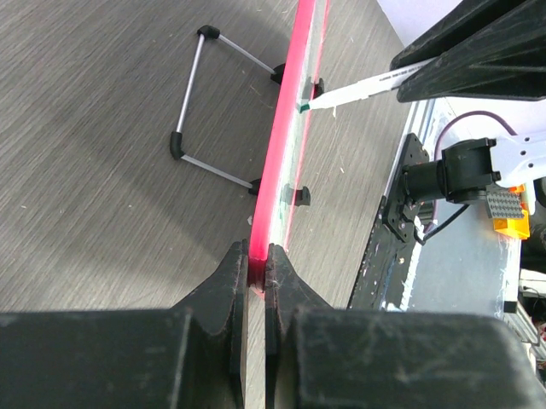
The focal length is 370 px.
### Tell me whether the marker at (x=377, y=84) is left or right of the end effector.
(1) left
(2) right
2

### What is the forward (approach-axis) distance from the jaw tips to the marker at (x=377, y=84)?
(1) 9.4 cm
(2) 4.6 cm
1

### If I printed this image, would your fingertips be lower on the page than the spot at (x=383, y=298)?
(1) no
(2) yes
1

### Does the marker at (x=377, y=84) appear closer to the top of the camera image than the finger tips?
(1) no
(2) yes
2

